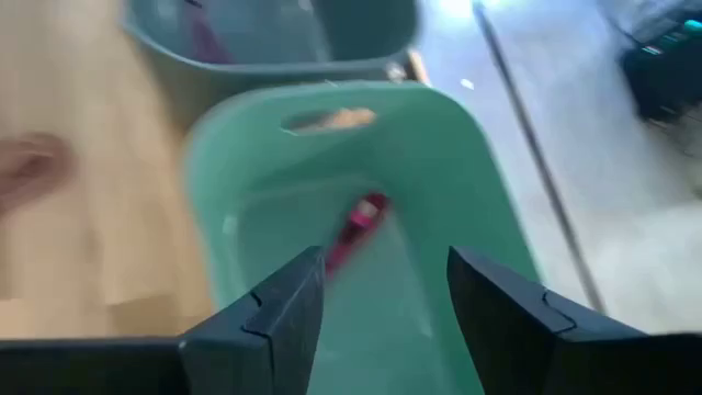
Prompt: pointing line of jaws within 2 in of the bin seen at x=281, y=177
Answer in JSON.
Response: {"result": false}

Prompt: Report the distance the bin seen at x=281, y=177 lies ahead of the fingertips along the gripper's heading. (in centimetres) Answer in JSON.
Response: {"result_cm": 16.1}

